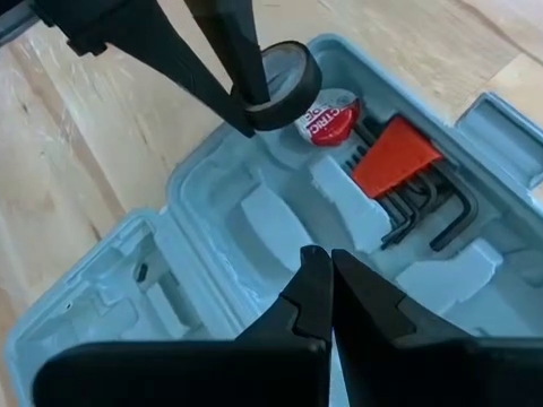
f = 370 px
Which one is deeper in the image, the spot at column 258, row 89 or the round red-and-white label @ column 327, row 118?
round red-and-white label @ column 327, row 118
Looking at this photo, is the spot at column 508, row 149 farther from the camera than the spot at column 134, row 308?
No.
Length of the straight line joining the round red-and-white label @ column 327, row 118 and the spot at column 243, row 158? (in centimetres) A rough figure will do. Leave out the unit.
5
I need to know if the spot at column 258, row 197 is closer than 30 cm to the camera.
Yes.
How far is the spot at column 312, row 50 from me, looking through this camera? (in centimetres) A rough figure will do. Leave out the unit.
19
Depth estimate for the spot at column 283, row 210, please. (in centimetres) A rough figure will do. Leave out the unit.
18
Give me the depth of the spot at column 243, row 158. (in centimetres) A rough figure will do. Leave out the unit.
20
